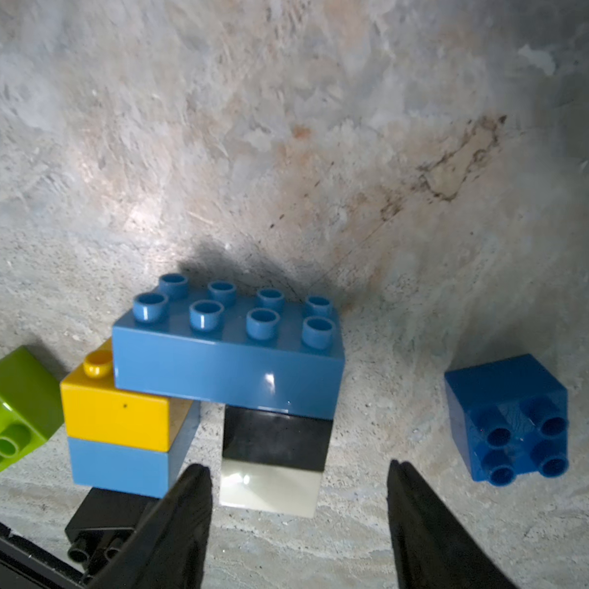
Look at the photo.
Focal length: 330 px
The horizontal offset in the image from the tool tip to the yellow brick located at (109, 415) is 2 inches left.
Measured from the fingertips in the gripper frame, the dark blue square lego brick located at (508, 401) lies 3 inches right, 0 inches up and 1 inch forward.
